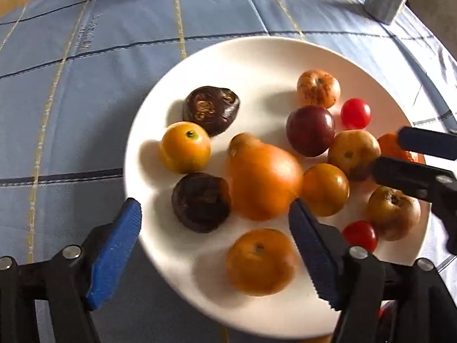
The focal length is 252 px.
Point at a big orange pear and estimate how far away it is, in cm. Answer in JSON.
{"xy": [261, 182], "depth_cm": 14.8}
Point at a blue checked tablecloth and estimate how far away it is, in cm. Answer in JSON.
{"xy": [54, 81], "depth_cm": 25.2}
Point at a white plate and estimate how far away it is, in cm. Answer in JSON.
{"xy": [218, 61], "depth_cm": 22.5}
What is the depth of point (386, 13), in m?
0.329
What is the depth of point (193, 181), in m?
0.162
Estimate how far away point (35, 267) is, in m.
0.063
